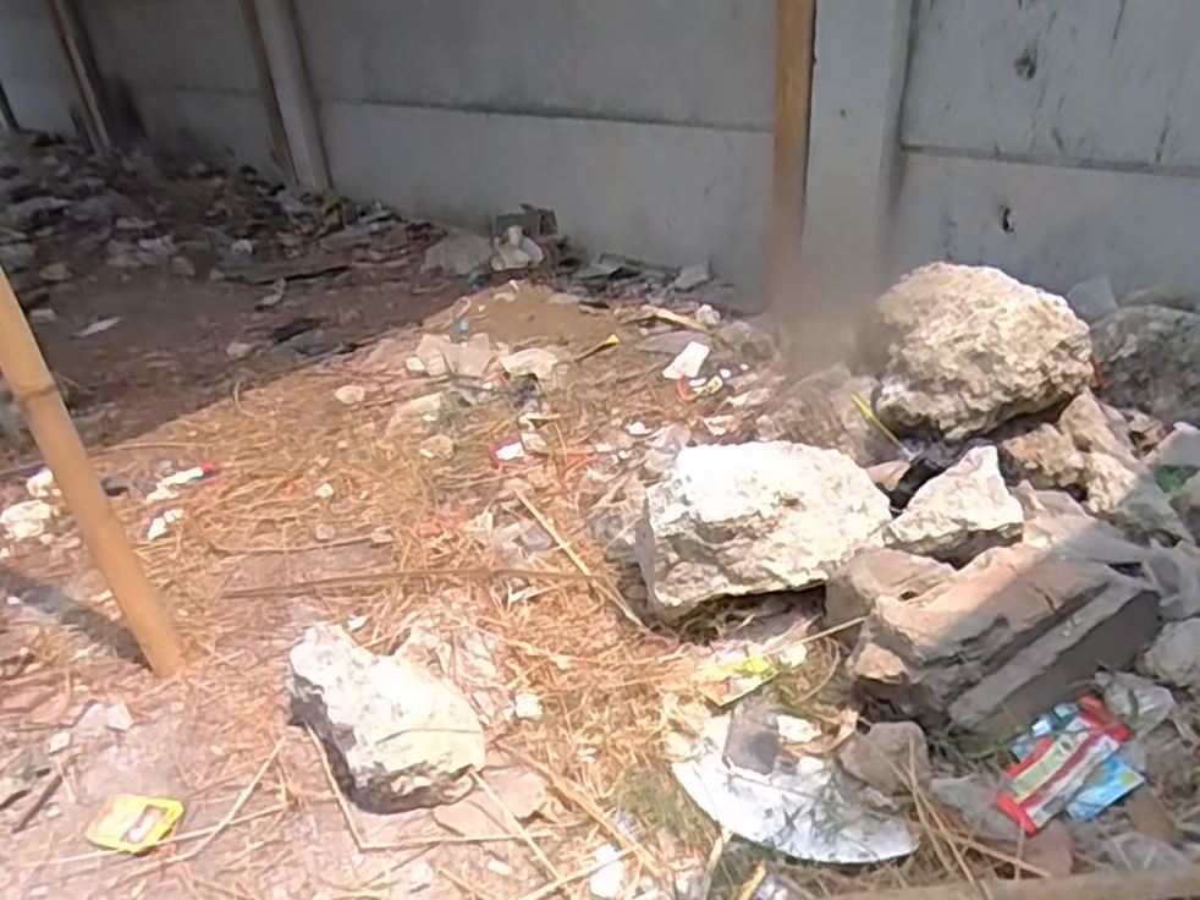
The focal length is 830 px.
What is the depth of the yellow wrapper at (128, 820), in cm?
102.3
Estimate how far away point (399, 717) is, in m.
1.029
